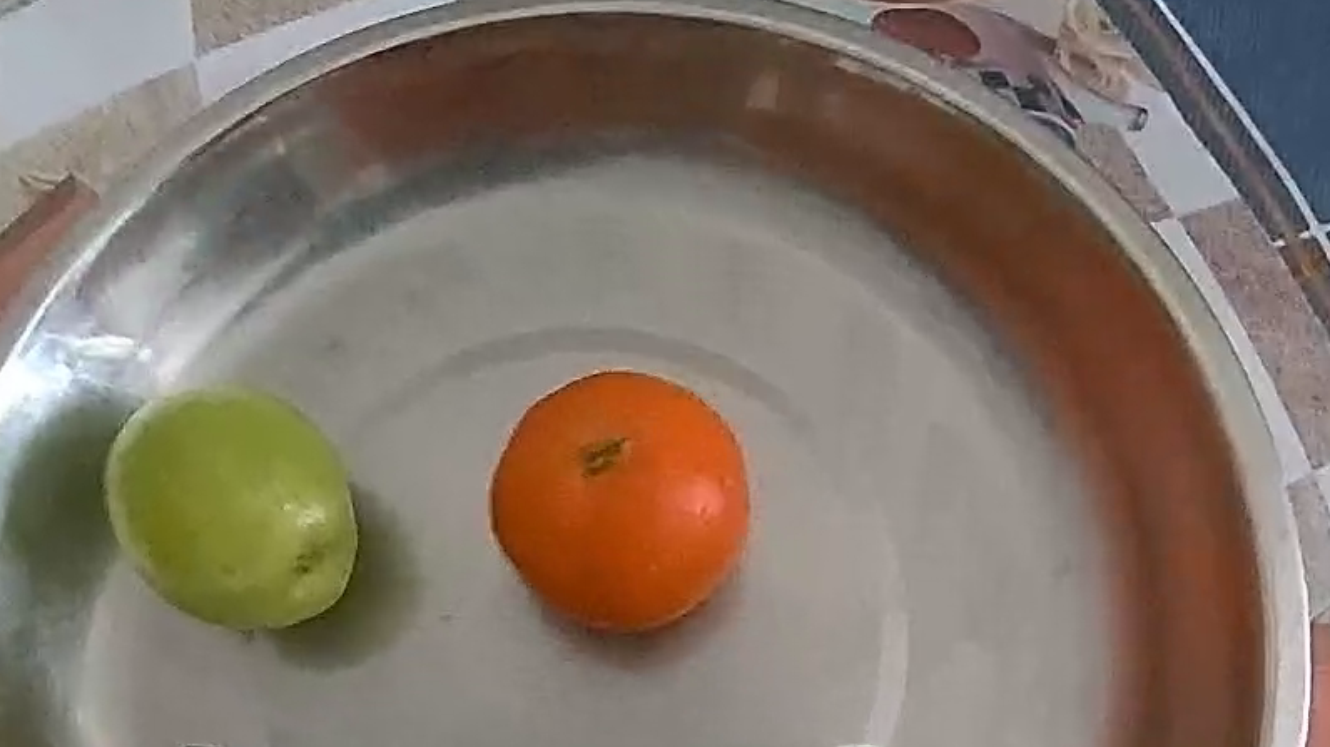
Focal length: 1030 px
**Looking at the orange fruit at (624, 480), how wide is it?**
Around 0.04 meters, I'd say.

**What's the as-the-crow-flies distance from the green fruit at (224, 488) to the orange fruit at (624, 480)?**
Roughly 0.06 meters in a straight line.

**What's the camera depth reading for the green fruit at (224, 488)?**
About 0.16 meters.

